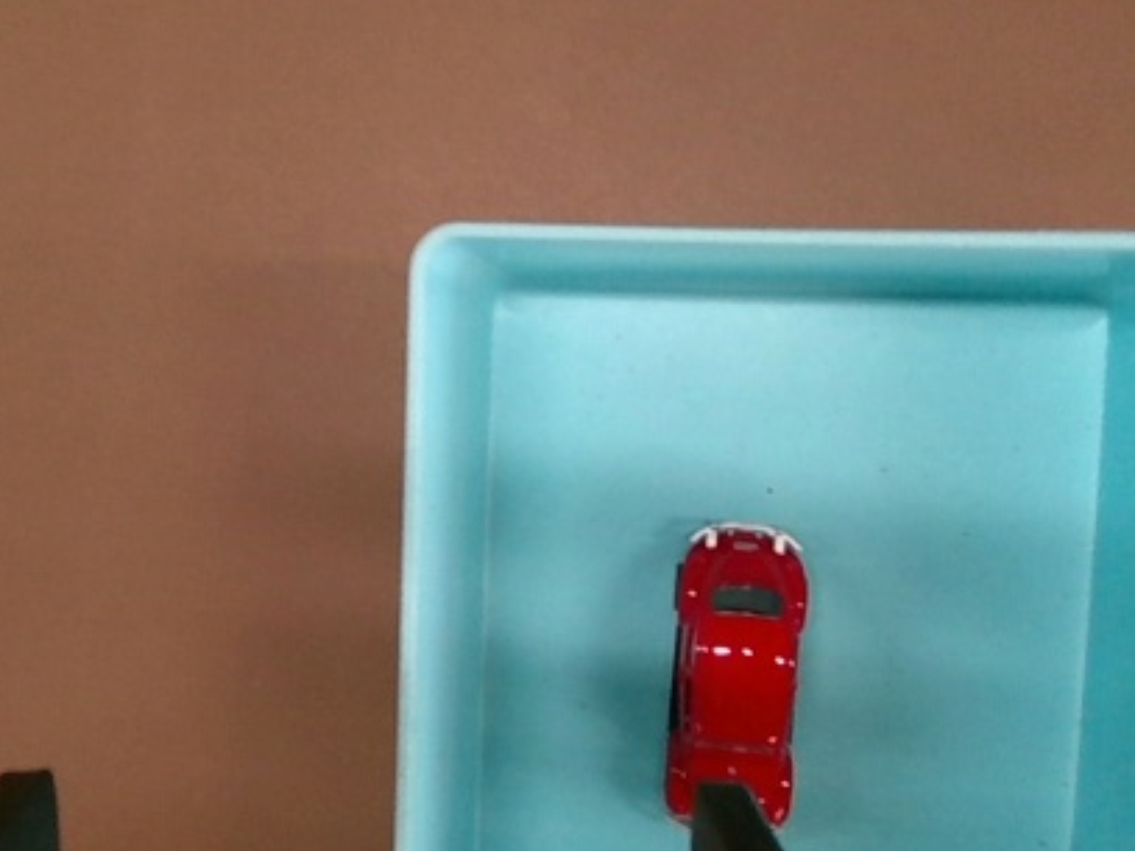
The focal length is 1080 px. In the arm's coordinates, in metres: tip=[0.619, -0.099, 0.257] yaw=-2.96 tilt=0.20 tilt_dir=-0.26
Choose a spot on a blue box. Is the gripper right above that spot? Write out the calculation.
Blue box: pixel (1022, 445)
Spot straight below the gripper: (540, 547)
Offset right in the image ≈ 0.173 m
Offset up in the image ≈ 0.039 m
Image right, in the arm's axes = (cos(yaw), sin(yaw)) = (cos(-2.96), sin(-2.96)) = (-0.984, -0.181)
Image up, in the arm's axes = (-sin(yaw), cos(yaw)) = (0.181, -0.984)
Move = offset right × image right + offset up × image up = 0.173 × (-0.984, -0.181) + 0.039 × (0.181, -0.984) = (-0.163, -0.070) m
Goal = tip + move = (0.619, -0.099) + (-0.163, -0.070) = (0.456, -0.169) m
Distance to move = √((-0.163)² + (-0.070)²) = 0.177 m
Lined up (within 0.02 m)? 0.177 ≥ 0.02, so no
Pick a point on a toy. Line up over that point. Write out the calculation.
Toy: pixel (743, 578)
Spot straight below the gripper: (540, 547)
Offset right in the image ≈ 0.073 m
Offset up in the image ≈ -0.005 m
Image right, in the arm's axes = (cos(yaw), sin(yaw)) = (cos(-2.96), sin(-2.96)) = (-0.984, -0.181)
Image up, in the arm's axes = (-sin(yaw), cos(yaw)) = (0.181, -0.984)
Move = offset right × image right + offset up × image up = 0.073 × (-0.984, -0.181) + (-0.005) × (0.181, -0.984) = (-0.073, -0.008) m
Goal = tip + move = (0.619, -0.099) + (-0.073, -0.008) = (0.546, -0.107) m
Distance to move = √((-0.073)² + (-0.008)²) = 0.073 m
Already lined up (within 0.02 m)? 0.073 ≥ 0.02, so no
